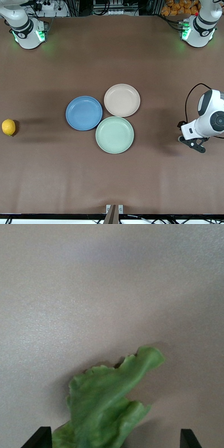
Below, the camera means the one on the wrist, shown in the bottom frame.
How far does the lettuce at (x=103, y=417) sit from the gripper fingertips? 1.2 in
